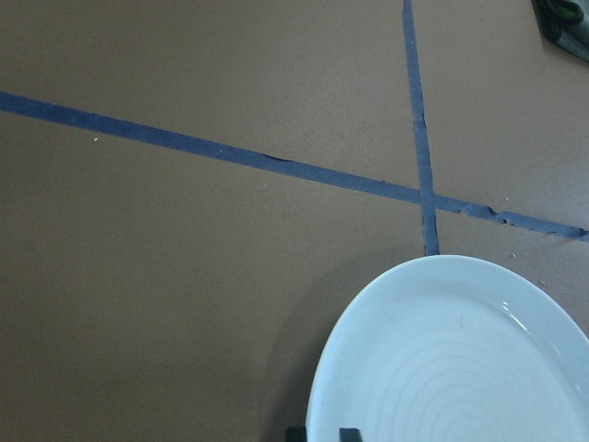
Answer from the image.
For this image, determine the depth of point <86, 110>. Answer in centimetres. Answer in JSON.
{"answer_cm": 21.0}
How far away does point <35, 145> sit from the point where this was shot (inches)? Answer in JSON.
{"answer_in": 7.7}
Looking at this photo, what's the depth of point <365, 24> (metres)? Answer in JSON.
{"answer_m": 0.305}
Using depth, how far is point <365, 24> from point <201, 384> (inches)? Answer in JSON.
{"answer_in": 10.3}
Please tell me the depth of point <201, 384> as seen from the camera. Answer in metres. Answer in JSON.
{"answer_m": 0.180}
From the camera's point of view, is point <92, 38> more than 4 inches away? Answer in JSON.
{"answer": true}
